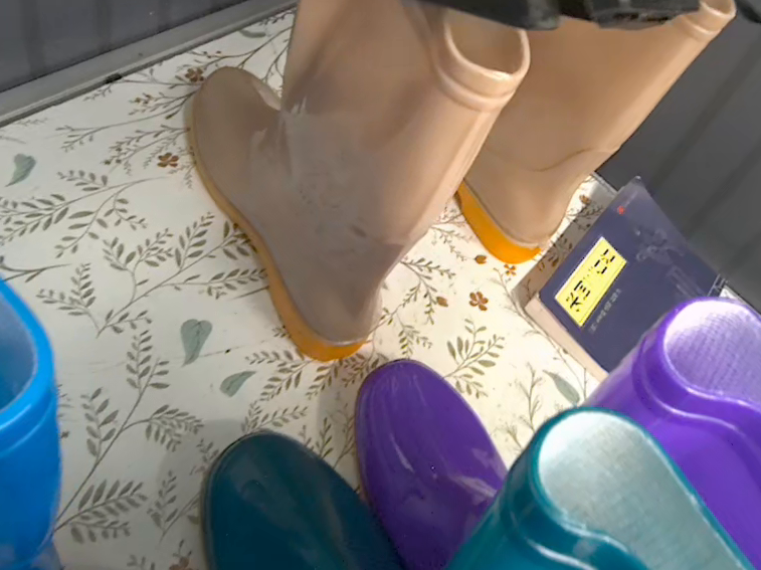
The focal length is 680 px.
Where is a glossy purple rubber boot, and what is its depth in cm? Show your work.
Position in the image: (430, 460)
Edge pixels: (367, 495), (484, 429)
Span in the image = sqrt((484 - 367)^2 + (495 - 429)^2) = 134 px
Actual span: about 8.2 cm
Depth = focal length * actual span / span in the image = 680 * 8.2 / 134 = 41.6 cm
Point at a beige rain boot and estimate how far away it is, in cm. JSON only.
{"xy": [330, 163], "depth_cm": 36.8}
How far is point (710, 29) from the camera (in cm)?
37.7
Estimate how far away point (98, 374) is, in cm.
39.9
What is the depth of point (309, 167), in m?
0.39
